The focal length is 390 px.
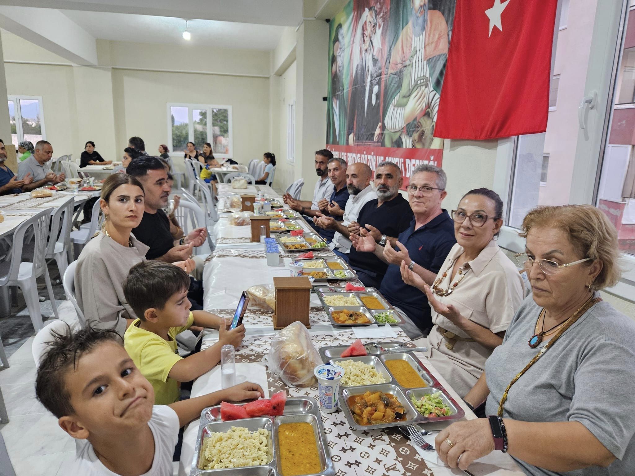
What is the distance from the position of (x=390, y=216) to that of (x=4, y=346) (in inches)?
119

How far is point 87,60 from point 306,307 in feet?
37.0

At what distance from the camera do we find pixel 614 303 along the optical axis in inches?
69.5

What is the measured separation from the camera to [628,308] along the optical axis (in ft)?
5.60

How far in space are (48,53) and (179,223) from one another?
977 centimetres

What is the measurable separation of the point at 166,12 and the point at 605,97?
691 centimetres

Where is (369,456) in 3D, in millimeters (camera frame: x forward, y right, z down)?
(969, 128, 537)

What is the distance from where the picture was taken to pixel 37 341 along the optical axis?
1169mm

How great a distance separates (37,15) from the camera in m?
7.59

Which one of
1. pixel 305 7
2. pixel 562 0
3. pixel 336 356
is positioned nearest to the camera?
pixel 336 356

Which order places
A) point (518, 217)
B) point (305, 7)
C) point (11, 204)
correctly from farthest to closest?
point (305, 7)
point (11, 204)
point (518, 217)

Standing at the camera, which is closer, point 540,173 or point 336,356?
point 336,356

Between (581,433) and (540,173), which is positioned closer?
(581,433)

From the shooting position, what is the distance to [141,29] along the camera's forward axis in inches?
372

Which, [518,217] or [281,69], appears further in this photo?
[281,69]

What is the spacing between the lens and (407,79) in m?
3.77

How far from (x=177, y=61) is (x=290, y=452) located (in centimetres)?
1235

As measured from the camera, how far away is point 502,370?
1.25 meters

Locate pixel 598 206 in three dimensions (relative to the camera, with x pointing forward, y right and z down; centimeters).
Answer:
(194, 139, -16)

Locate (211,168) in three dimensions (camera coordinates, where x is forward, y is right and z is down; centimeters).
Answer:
(925, -248, -164)

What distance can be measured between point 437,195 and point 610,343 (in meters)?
1.47

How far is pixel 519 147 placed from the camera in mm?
2500

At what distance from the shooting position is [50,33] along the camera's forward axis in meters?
8.05
